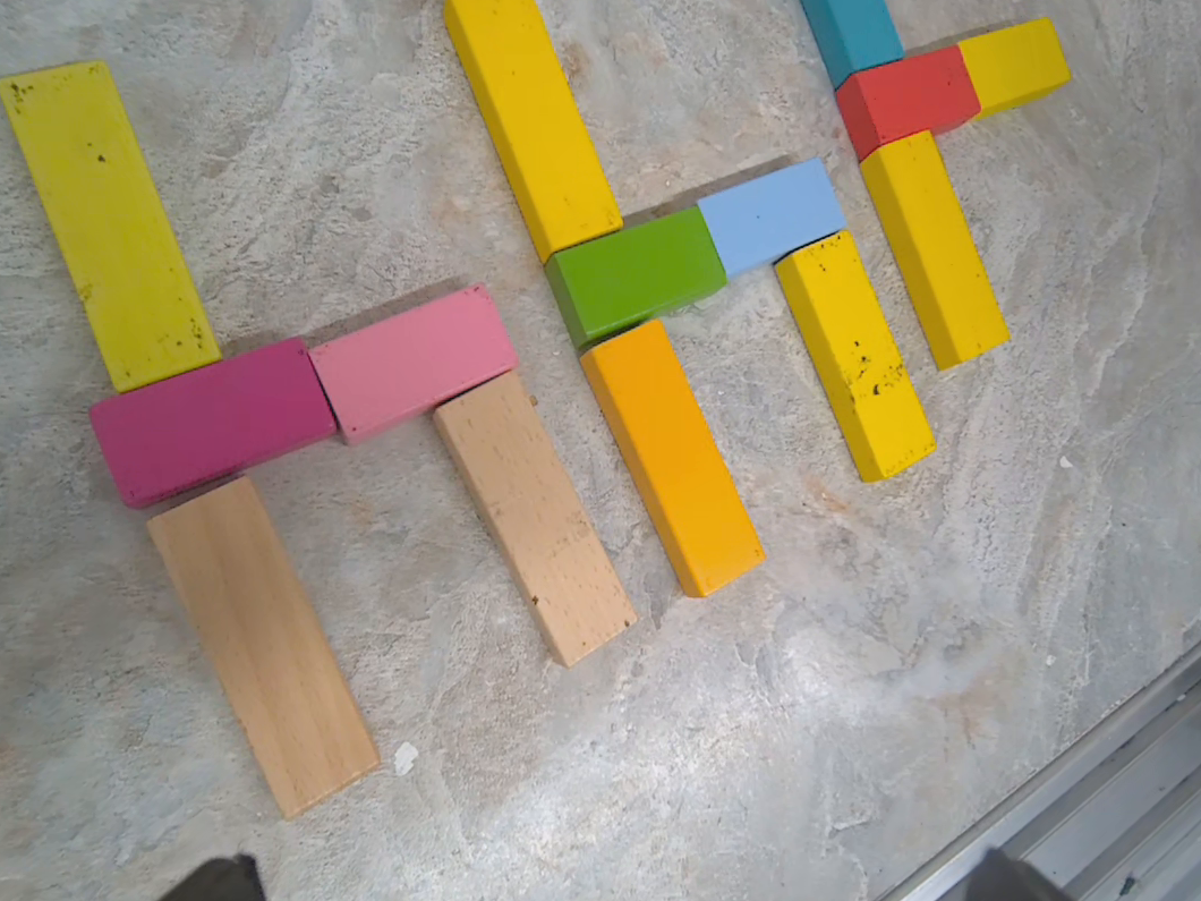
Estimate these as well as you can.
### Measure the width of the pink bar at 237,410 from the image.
Roughly 0.030 m.

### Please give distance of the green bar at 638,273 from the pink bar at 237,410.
Roughly 0.139 m.

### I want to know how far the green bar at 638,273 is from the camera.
Roughly 0.275 m.

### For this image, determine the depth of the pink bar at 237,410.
Roughly 0.225 m.

